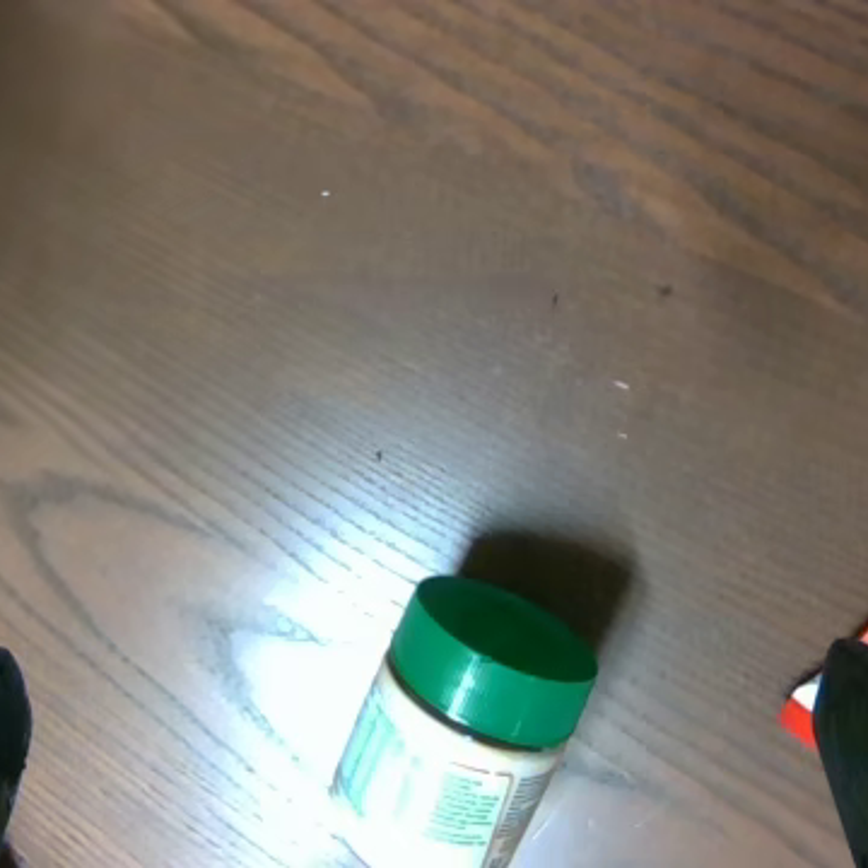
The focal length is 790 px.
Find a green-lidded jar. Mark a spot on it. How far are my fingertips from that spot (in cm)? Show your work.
Where the fingertips would meet: pixel (405, 718), depth ~ 9.5 cm
Green-lidded jar: pixel (481, 688), depth ~ 23.1 cm
Forward = object depth - fingertip depth = 23.1 - 9.5 = 13.6 cm
Right of the fingertips ~ 2.2 cm
Down from the fingertips ~ 4.1 cm
Straight-line distance = sqrt(forward**2 + right**2 + down**2) = sqrt(13.6**2 + 2.2**2 + 4.1**2) = 14.4 cm
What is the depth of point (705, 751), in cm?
27.7
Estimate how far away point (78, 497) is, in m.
0.35
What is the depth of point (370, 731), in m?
0.25
